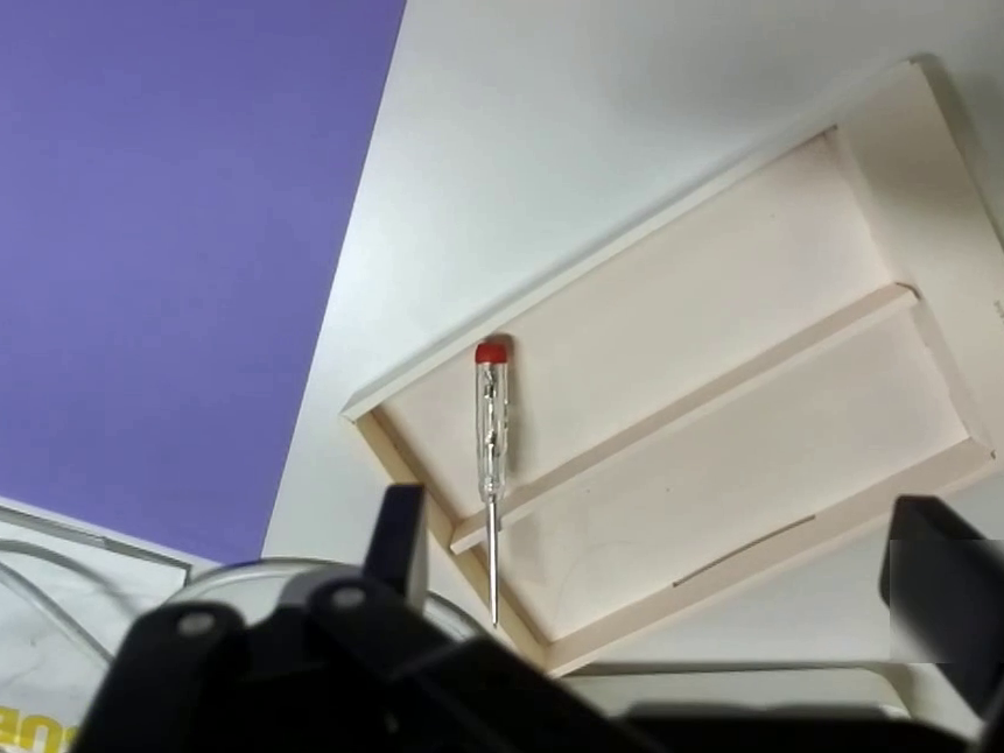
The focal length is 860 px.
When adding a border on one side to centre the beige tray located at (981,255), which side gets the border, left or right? Right
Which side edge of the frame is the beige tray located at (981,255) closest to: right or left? Right
